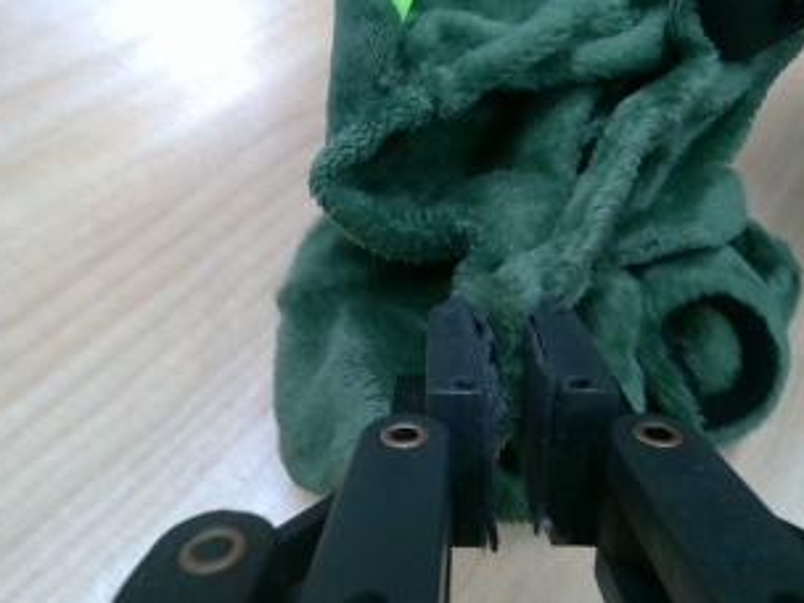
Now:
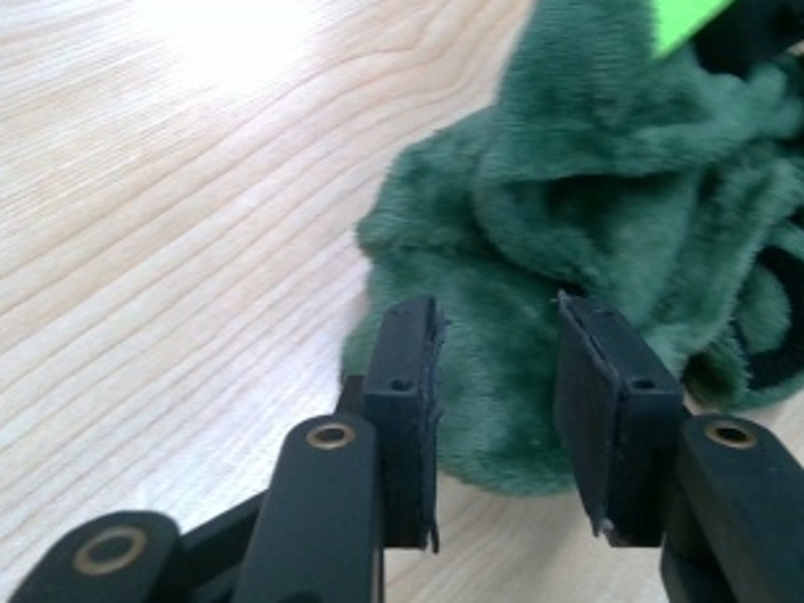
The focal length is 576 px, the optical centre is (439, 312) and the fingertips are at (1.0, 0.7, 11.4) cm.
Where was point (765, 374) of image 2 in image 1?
[719, 414]
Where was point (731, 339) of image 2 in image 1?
[681, 386]
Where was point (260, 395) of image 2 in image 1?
[222, 471]
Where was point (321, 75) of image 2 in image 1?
[275, 133]
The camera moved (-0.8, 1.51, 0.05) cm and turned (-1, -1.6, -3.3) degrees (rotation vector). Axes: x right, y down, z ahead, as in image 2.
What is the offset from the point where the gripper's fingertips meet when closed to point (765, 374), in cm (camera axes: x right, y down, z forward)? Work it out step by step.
In image 1: (719, 414)
Lens distortion: small
Without the rotation = (719, 414) rotated by (1, 1.6, 3.3) degrees = (732, 422)
Parallax in y = 422 - 374 = 48 px
Pixels from centre = 422 - 312 = 110 px
Depth = (focal length · move down - pixels from centre · move ahead) / parallax = (576 · 1.51 - 110 · 0.05) / 48 = (869.76 - 5.5) / 48 = 864.26 / 48 = 18.0 cm
Right of the camera = (x - centre x) · depth / focal length = (765 - 439) · 18.0 / 576 = 10.2 cm
Down from the camera = (y - centre y) · depth / focal length = (374 - 312) · 18.0 / 576 = 1.9 cm
Offset = (right, down, depth) - fingertips = (10.2, 1.9, 18.0) - (1.0, 0.7, 11.4) = (9.2, 1.2, 6.6) cm
Between the fingers? no
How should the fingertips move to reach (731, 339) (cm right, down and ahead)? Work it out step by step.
In image 1: (681, 386)
Lens distortion: small
Without the rotation = (681, 386) rotated by (1, 1.6, 3.3) degrees = (695, 391)
Parallax in y = 391 - 339 = 52 px
Pixels from centre = 391 - 312 = 79 px
Depth = (focal length · move down - pixels from centre · move ahead) / parallax = (576 · 1.51 - 79 · 0.05) / 52 = (869.76 - 3.95) / 52 = 865.81 / 52 = 16.7 cm
Right of the camera = (x - centre x) · depth / focal length = (731 - 439) · 16.7 / 576 = 8.5 cm
Down from the camera = (y - centre y) · depth / focal length = (339 - 312) · 16.7 / 576 = 0.8 cm
Offset = (right, down, depth) - fingertips = (8.5, 0.8, 16.7) - (1.0, 0.7, 11.4) = (7.5, 0.1, 5.3) cm
Between the fingers? no
